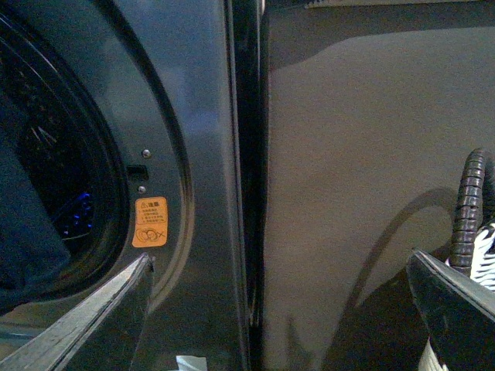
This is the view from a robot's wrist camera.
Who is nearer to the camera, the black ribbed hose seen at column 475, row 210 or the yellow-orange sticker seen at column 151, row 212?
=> The black ribbed hose is in front.
